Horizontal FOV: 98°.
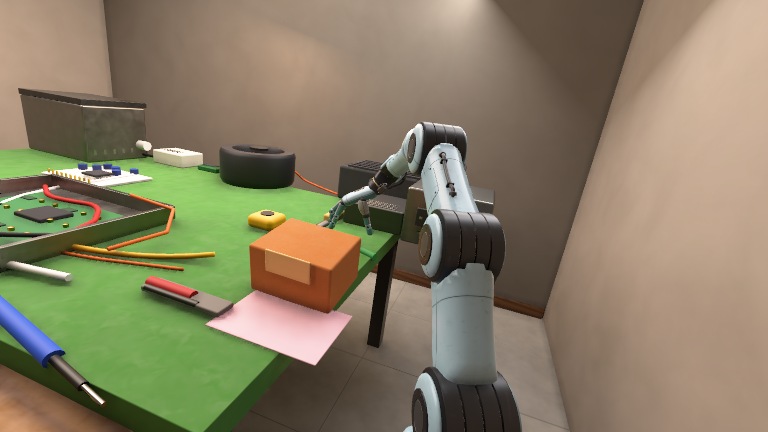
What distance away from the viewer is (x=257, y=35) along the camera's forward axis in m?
2.522

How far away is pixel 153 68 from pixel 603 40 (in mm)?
3377

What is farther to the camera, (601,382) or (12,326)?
(601,382)

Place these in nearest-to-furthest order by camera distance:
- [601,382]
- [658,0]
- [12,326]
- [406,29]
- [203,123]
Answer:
[12,326] < [601,382] < [658,0] < [406,29] < [203,123]

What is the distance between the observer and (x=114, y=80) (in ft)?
10.034

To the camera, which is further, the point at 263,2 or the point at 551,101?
the point at 263,2

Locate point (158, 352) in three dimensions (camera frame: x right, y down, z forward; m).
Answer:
(-0.416, 0.252, 0.620)

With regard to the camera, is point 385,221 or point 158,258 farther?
point 385,221

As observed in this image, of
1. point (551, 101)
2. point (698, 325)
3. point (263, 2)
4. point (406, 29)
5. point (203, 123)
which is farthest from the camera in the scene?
point (203, 123)

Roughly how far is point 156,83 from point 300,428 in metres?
3.030

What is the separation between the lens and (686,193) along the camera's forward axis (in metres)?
1.036

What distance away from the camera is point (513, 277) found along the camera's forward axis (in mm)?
2370

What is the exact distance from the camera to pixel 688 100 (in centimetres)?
114.3

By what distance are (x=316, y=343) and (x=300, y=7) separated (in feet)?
8.046

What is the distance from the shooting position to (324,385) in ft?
5.102

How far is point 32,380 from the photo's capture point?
1.962 feet

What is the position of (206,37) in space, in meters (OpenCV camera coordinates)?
(-1.403, -1.411, 2.660)

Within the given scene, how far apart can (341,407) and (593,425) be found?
1.001 m

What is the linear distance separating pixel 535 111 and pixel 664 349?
4.974 feet

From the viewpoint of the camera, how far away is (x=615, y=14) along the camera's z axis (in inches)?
72.59

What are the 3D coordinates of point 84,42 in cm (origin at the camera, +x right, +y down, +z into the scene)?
(-251.0, -145.4, 282.0)

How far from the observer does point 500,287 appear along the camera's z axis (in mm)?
2417

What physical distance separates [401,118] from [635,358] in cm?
182.7
